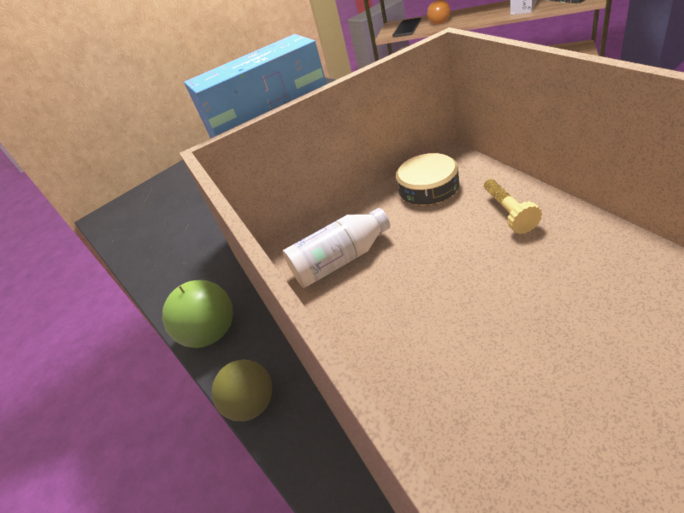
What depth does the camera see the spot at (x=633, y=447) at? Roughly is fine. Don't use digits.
Thirty-four centimetres.
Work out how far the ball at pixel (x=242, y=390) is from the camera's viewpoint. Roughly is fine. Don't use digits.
Forty-one centimetres.
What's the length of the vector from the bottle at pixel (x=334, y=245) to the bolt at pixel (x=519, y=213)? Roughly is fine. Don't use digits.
Twenty-one centimetres.
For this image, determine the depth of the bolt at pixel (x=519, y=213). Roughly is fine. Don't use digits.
Fifty-one centimetres.
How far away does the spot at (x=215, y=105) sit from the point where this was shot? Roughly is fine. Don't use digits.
Fifty-three centimetres.
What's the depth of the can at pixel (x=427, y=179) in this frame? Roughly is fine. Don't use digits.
Sixty centimetres.
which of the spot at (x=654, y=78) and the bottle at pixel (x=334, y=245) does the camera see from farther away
The bottle at pixel (x=334, y=245).
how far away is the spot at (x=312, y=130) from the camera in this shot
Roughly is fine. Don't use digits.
Fifty-eight centimetres.
